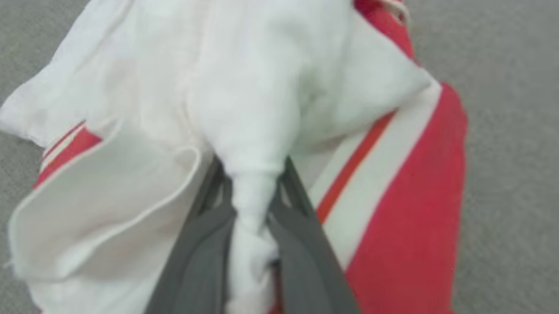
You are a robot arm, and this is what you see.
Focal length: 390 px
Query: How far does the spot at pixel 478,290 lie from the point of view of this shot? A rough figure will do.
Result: 161 mm.
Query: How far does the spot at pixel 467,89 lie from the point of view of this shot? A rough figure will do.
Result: 204 mm.
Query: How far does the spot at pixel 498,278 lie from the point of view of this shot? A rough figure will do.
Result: 164 mm.
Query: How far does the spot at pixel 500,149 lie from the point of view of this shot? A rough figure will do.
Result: 190 mm.
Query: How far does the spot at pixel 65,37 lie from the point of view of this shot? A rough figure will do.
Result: 196 mm.
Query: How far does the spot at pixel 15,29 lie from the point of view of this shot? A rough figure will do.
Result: 200 mm.
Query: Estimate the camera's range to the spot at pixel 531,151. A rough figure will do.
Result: 191 mm.
